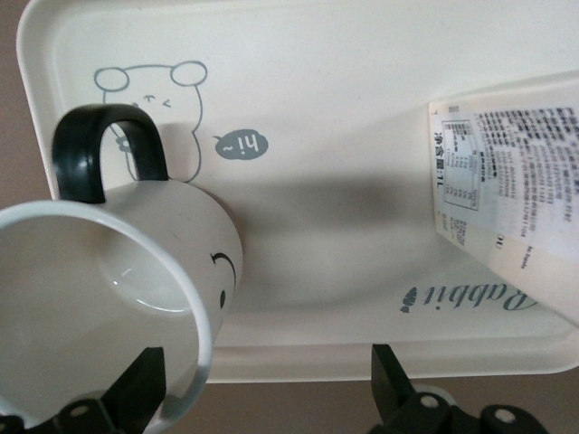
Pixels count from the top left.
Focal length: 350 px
### Suppose one were moved onto the camera's line of sight to the other, both keeping their distances. Which of the black handle at (x=81, y=128) or the cup at (x=119, y=273) would do the blocking?
the black handle

### A vertical line starts at the photo's centre and slides sideways. To cross the black handle at (x=81, y=128) before reaching a side edge, which way should it slide, right or left?
left

### Does a rightward nudge carry the cup at (x=119, y=273) away from the centre or toward the centre of the image?
toward the centre

